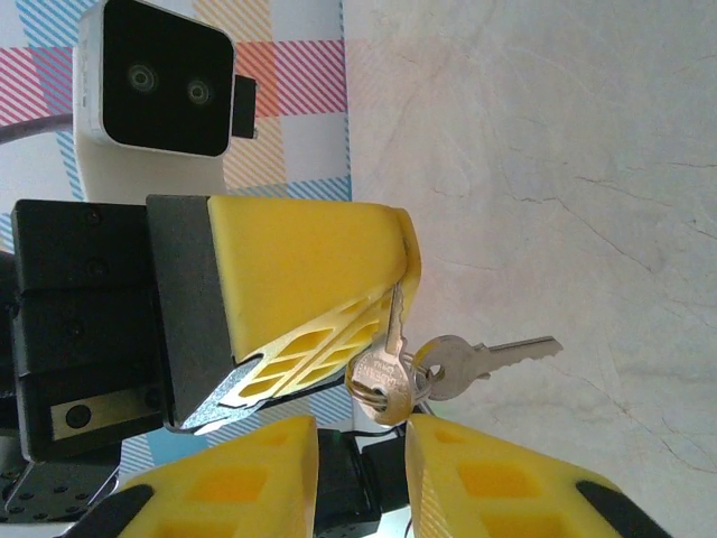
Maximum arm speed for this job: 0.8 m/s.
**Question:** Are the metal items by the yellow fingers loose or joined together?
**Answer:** Joined on a ring

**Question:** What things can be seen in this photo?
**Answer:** Keys on a ring, yellow and black gripper parts, a white device with a black front, a checked cloth and a pale marbled surface.

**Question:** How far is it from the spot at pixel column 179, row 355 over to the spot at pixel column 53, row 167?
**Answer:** The real-world distance between the spot at pixel column 179, row 355 and the spot at pixel column 53, row 167 is approximately 52.9 centimeters.

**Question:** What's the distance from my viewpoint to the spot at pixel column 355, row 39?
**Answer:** Looking through the camera, the spot at pixel column 355, row 39 is about 46.4 centimeters away.

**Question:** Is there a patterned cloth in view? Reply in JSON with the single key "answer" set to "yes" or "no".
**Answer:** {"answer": "yes"}

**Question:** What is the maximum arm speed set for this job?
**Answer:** 0.8 m/s

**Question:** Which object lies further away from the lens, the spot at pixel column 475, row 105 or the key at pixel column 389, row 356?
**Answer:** Comparing the spot at pixel column 475, row 105 with the key at pixel column 389, row 356, the object at greater depth is the spot at pixel column 475, row 105.

